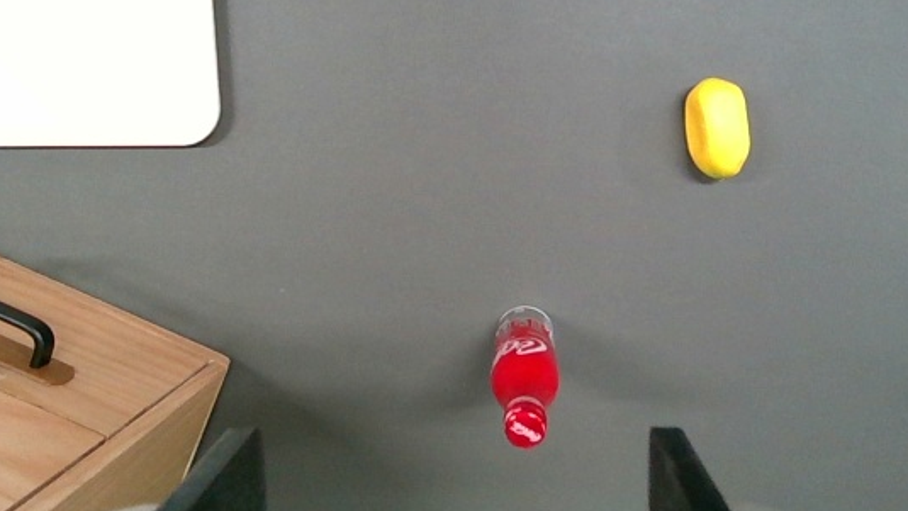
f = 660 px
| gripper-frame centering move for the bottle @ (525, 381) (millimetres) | right by 33, down by 101 |
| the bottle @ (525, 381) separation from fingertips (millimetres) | 314 |
